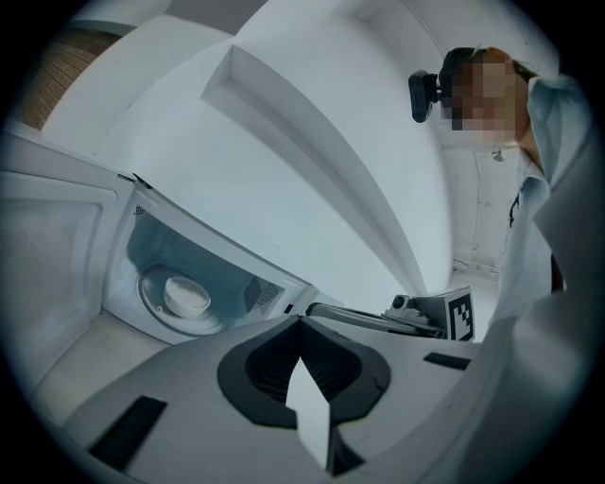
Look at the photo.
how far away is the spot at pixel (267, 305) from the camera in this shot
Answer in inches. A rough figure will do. The spot at pixel (267, 305) sits about 11 inches away.
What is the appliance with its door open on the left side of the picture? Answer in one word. Microwave
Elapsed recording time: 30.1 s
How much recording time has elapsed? 30.1 seconds
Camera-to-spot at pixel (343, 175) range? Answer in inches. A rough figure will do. Maybe 24 inches.
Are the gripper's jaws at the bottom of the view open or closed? I can't tell for certain, but the two dark jaw pieces have a gap between them, so it looks open.
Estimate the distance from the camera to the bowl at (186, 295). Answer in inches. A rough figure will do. Somewhere near 9 inches.
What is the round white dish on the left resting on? The white bowl is resting on a round turntable plate.
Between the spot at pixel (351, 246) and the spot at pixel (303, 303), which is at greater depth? My answer is the spot at pixel (351, 246).
